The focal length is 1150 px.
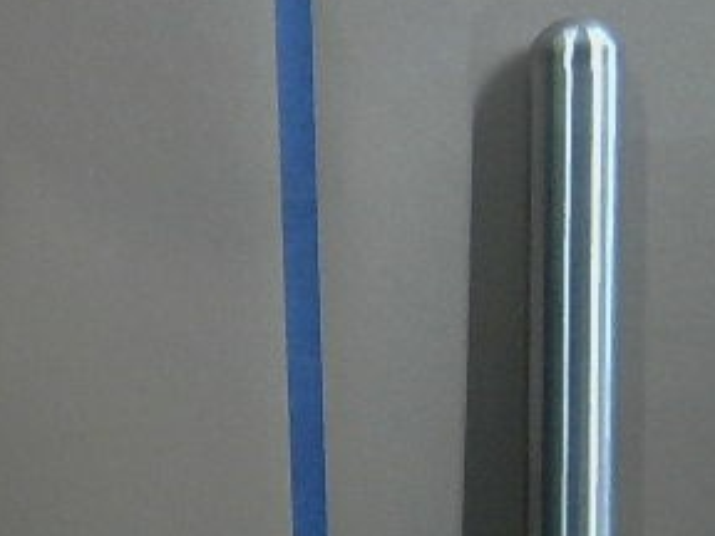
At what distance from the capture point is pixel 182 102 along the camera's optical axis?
0.315 m

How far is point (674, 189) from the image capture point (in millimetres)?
339

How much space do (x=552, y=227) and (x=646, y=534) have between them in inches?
3.83

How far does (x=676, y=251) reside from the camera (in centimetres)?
34.1

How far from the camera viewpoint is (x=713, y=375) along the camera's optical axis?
13.62 inches

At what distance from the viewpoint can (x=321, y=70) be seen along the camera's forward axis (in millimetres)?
320

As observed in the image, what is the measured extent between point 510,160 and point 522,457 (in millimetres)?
85

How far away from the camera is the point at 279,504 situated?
33.0cm

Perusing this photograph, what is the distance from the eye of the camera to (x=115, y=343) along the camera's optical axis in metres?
0.318

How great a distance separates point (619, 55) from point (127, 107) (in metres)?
0.132

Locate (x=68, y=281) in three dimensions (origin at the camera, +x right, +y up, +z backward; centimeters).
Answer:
(-8.0, -0.4, -31.5)

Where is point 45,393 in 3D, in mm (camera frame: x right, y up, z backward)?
(-87, -35, -317)

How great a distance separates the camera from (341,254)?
326 mm

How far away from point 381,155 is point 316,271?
3.7cm

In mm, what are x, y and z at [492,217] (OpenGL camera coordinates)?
(37, 14, -331)

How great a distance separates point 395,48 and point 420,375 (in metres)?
0.092

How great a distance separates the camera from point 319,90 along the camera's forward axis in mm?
321

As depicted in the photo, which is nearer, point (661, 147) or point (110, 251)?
point (110, 251)

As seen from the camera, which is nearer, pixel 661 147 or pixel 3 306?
pixel 3 306

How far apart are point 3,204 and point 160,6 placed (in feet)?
0.228
